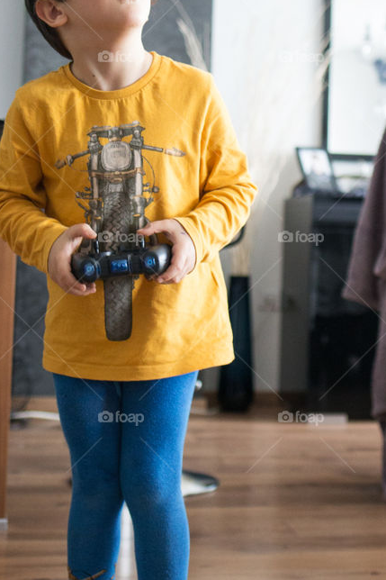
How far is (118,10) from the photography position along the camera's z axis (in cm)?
113

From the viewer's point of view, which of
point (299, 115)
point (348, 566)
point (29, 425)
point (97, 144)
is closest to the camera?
point (97, 144)

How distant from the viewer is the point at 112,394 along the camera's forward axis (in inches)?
46.9

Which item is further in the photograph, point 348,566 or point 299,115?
point 299,115

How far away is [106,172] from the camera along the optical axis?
1.14 m

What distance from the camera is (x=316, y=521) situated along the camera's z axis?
6.83 ft

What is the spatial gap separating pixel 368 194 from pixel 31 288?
155 cm

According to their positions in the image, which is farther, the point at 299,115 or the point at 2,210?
the point at 299,115

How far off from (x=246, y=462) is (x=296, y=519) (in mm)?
556

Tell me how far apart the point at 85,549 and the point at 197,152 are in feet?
1.75

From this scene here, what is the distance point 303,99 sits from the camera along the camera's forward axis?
373 cm

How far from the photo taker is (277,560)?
1.83 metres

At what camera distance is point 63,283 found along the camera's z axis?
42.4 inches

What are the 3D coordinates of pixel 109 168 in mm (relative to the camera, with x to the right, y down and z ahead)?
(-104, -151, 1138)

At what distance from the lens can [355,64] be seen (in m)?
3.74

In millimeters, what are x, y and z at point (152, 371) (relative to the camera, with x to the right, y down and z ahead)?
(-49, 99, 1153)

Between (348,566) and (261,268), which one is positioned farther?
(261,268)

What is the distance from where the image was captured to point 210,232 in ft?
3.76

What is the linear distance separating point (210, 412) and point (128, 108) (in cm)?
242

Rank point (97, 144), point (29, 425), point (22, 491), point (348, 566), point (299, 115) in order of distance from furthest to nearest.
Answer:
point (299, 115) > point (29, 425) > point (22, 491) > point (348, 566) > point (97, 144)

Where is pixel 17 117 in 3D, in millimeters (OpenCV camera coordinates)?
(-231, -226, 1195)

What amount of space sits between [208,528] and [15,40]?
7.48 feet

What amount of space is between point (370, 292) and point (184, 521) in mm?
1269
